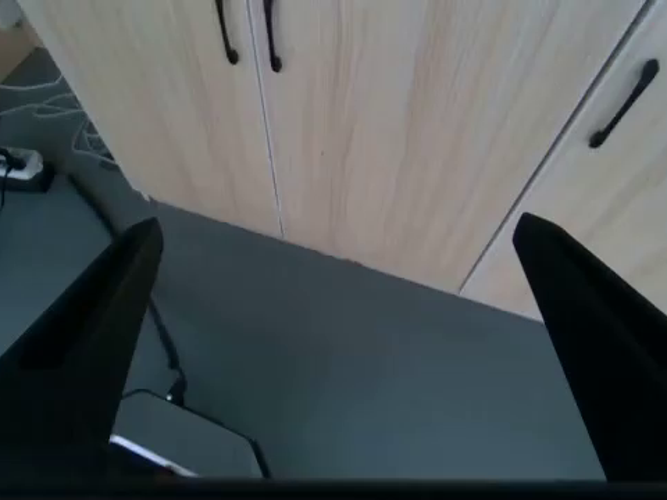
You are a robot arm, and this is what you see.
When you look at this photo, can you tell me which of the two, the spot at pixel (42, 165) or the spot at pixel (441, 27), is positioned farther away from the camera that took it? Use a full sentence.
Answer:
Between the spot at pixel (42, 165) and the spot at pixel (441, 27), the more distant from the lens is the spot at pixel (42, 165).
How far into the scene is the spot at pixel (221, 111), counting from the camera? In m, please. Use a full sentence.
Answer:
The spot at pixel (221, 111) sits 0.809 m from the camera.
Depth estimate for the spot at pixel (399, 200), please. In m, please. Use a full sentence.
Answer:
Judging by eye, the spot at pixel (399, 200) is 0.870 m from the camera.
